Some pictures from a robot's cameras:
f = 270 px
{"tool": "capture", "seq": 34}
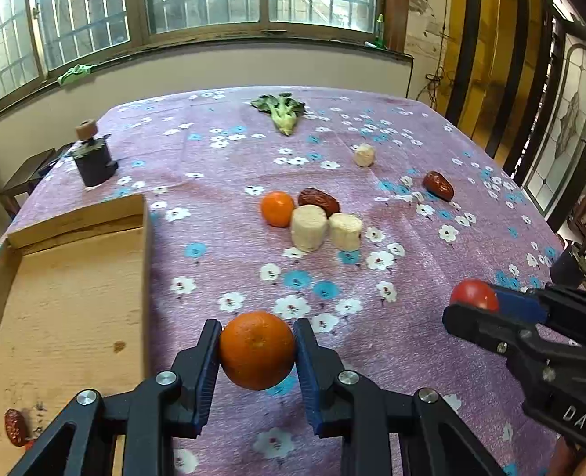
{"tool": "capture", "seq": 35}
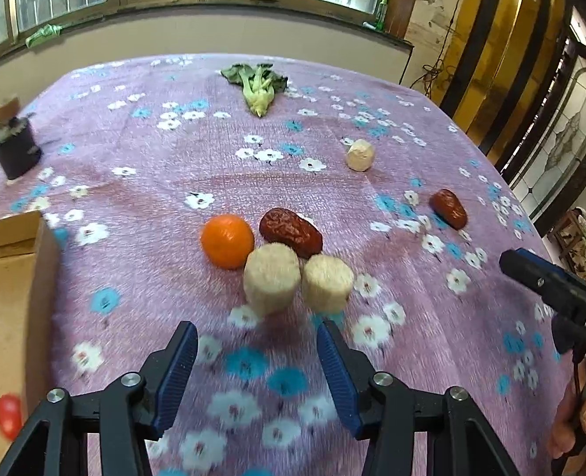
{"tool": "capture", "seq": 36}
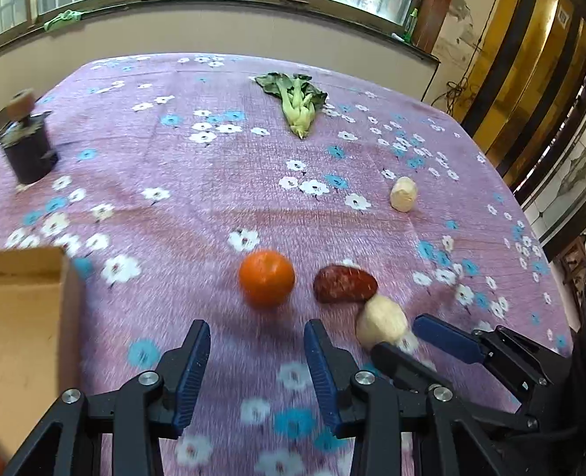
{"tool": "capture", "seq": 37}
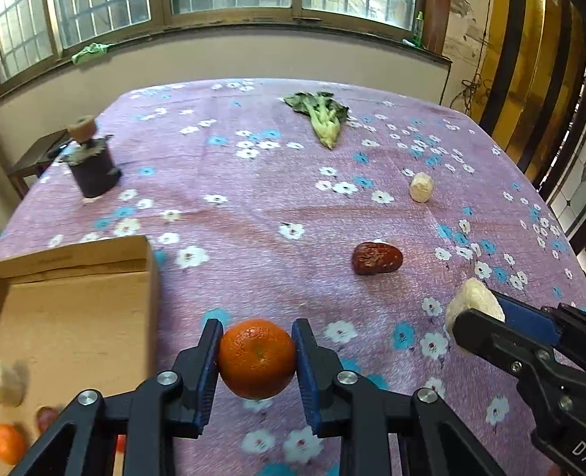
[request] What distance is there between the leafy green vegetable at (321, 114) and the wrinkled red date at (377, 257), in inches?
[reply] 10.3 inches
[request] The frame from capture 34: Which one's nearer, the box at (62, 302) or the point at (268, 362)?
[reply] the point at (268, 362)
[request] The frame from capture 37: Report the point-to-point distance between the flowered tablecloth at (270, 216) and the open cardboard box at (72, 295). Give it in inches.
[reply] 7.8 inches
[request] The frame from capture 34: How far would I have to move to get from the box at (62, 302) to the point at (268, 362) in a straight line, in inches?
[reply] 8.6 inches
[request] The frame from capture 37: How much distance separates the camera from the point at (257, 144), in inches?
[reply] 13.5 inches
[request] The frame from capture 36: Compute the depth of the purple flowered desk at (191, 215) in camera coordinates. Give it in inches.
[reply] 7.7 inches
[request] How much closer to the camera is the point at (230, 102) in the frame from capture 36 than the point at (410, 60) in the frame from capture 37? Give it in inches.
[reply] 27.5 inches
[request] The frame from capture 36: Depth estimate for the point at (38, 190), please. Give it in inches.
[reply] 6.7 inches
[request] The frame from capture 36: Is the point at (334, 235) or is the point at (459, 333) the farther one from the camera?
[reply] the point at (334, 235)
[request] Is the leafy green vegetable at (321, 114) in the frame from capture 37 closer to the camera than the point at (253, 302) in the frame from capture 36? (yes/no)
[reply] no
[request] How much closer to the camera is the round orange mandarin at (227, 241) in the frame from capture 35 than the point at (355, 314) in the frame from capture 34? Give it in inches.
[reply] 1.9 inches
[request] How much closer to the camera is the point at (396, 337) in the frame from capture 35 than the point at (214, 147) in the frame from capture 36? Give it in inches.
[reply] 3.4 inches
